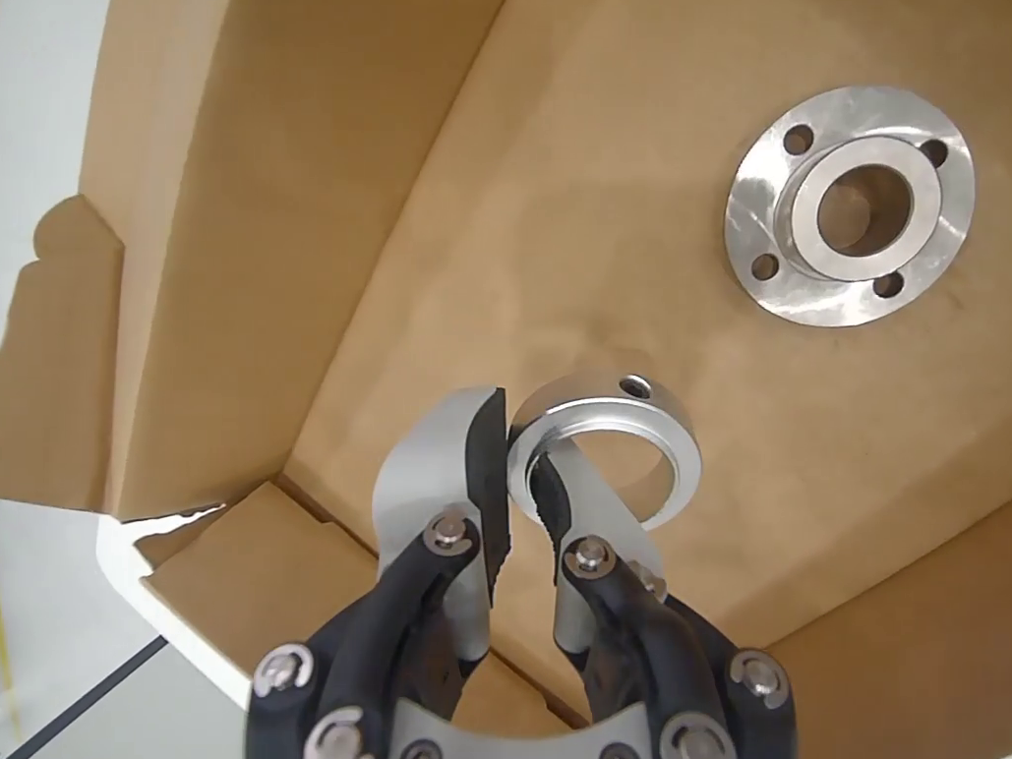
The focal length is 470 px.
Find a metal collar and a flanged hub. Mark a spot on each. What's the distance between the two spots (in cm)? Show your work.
Metal collar: pixel (596, 399), depth ≈ 10.4 cm
Flanged hub: pixel (763, 236), depth ≈ 11.9 cm
Difference across the image ≈ 6.3 cm
Depth difference = 11.9 − 10.4 = 1.5 cm
Distance = √(difference across the image² + depth difference²) = √(6.3² + 1.5²) = 6.5 cm
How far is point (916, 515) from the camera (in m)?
0.14
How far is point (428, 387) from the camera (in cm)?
18.0
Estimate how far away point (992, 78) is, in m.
0.10
